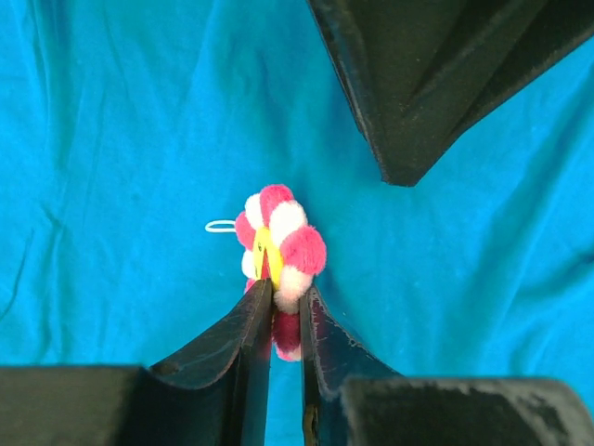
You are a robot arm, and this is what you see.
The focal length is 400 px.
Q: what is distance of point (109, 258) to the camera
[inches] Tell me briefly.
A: About 7.8 inches from the camera.
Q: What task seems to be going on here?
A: The gripper is picking up or placing a small soft item over a blue cloth.
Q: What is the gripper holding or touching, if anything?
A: a plush flower-shaped item
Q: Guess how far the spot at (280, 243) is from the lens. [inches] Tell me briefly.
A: 5.4 inches.
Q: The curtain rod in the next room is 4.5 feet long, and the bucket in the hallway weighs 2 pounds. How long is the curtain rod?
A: 4.5 feet
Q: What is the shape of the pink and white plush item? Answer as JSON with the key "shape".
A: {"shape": "flower"}
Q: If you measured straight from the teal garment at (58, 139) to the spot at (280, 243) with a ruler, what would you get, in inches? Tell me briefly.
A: ~5.0 inches
